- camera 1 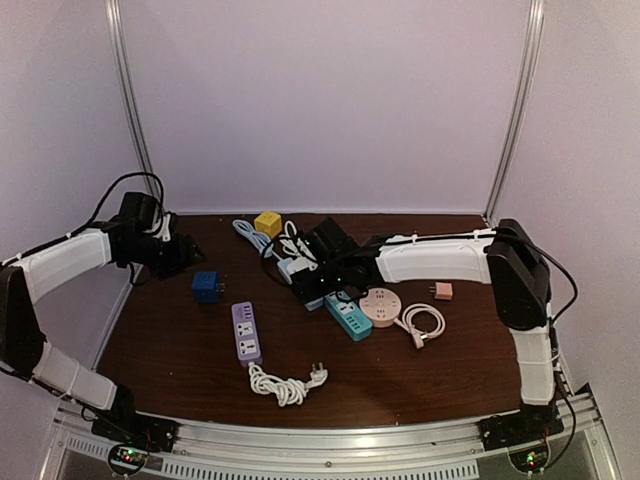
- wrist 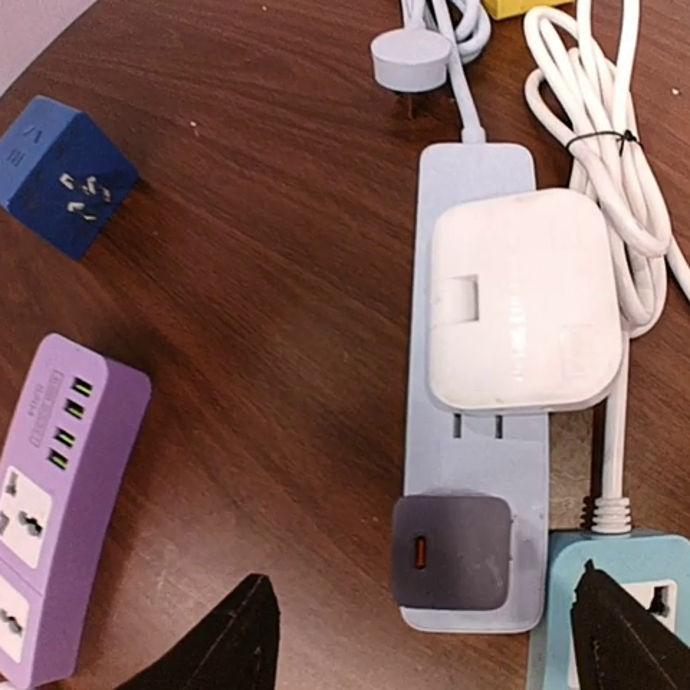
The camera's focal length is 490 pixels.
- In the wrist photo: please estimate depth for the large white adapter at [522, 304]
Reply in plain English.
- About 133 mm from the camera.
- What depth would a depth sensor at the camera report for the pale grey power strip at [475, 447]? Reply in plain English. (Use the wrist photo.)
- Maybe 145 mm.
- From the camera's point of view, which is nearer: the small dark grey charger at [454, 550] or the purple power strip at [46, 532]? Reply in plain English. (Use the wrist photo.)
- The small dark grey charger is nearer the lens.
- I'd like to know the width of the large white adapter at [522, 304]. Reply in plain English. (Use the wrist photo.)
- About 54 mm, judging by the image.
